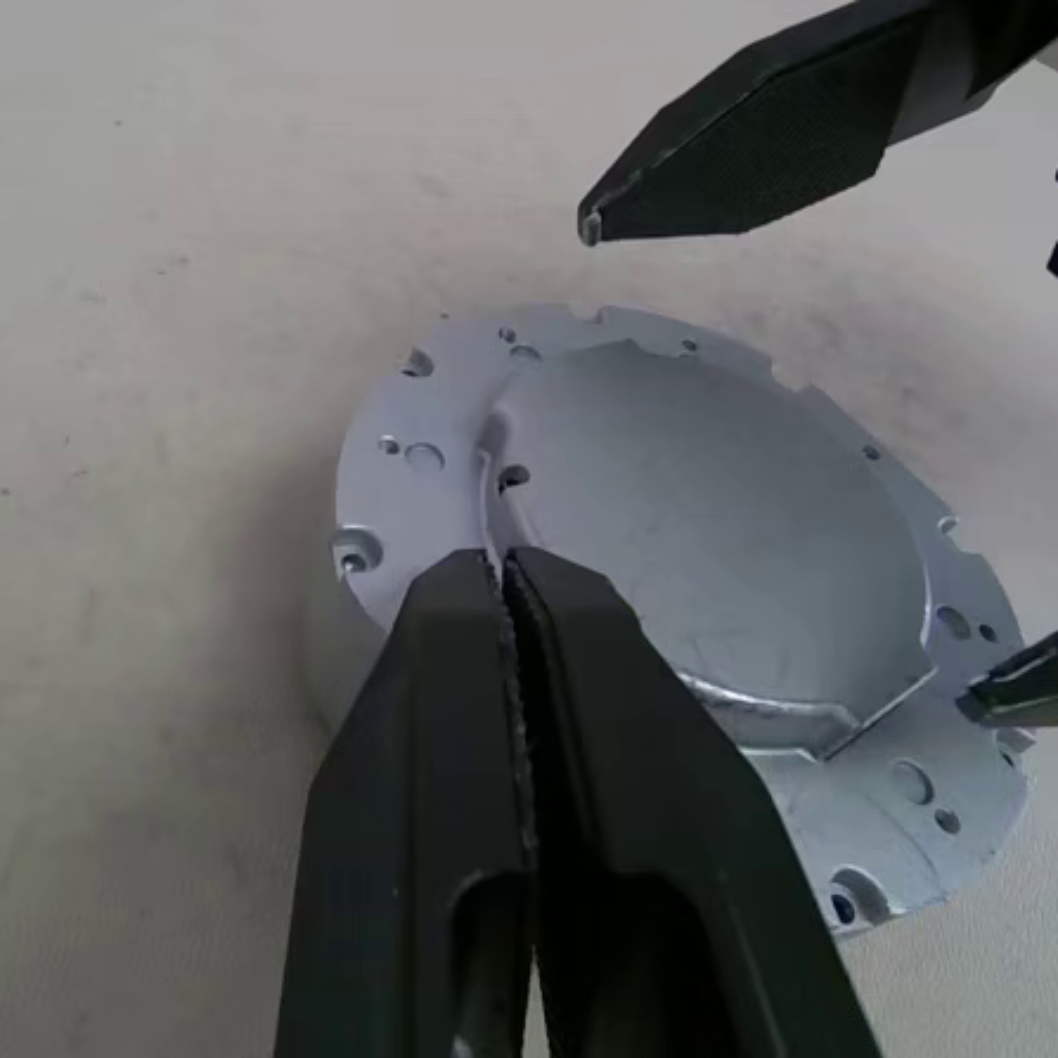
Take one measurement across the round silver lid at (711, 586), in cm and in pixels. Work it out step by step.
Physical span ≈ 9.4 cm
Edge pixels: (391, 376), (1026, 793)
Span in the image = √((1026 − 391)² + (793 − 376)²) = 760 px
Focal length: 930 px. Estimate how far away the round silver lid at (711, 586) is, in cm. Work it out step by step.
Depth = focal length × physical span / span in the image = 930 × 9.4 / 760 = 11.5 cm
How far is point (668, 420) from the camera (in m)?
0.13
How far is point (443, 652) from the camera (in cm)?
7.1
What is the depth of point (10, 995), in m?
0.09
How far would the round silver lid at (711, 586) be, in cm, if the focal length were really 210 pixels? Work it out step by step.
Depth = focal length × physical span / span in the image = 210 × 9.4 / 760 = 2.6 cm
